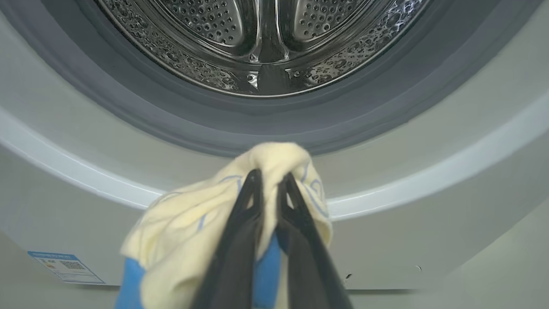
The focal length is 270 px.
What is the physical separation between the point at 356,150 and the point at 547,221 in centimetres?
67.4

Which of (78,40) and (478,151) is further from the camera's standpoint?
(478,151)

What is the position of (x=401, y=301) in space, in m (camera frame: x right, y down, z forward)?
(0.206, 0.237, 0.439)

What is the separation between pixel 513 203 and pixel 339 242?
18.7 cm

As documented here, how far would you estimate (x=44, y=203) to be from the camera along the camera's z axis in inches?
9.11

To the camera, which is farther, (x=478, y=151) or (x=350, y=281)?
(x=350, y=281)

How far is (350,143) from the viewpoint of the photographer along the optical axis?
0.763 ft

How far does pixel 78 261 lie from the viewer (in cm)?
31.4

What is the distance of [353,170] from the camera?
0.848ft

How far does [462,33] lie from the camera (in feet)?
0.577

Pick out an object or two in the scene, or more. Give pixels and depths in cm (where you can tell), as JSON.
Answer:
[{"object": "pinched clothes", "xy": [183, 231]}, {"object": "grey gasket", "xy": [183, 117], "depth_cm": 20.6}, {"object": "blue sticker", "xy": [65, 266], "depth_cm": 32.3}]

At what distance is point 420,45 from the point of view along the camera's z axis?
204 millimetres

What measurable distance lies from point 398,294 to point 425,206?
0.255 metres

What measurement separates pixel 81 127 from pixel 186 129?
0.256 ft

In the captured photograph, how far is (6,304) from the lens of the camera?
0.380 meters

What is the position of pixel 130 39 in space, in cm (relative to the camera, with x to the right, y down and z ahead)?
(-12.9, -10.3, 22.9)

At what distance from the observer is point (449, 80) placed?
0.191 m

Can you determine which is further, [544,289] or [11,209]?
[544,289]
